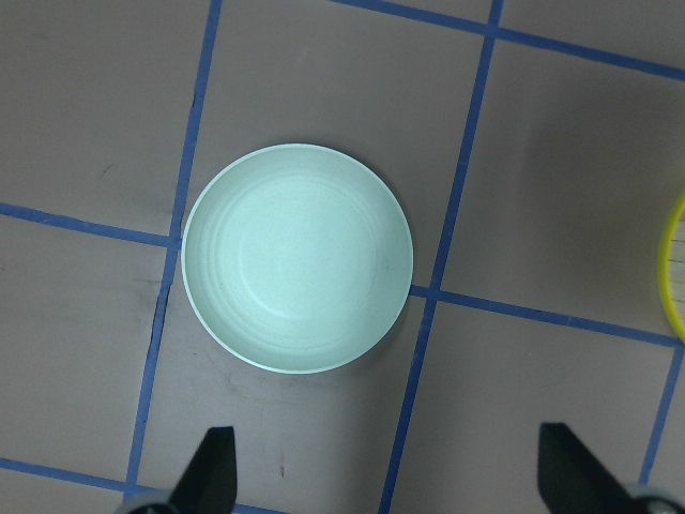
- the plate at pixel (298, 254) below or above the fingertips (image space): above
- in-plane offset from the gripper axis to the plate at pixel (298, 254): 56 mm left, 30 mm up
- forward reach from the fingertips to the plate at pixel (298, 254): 297 mm
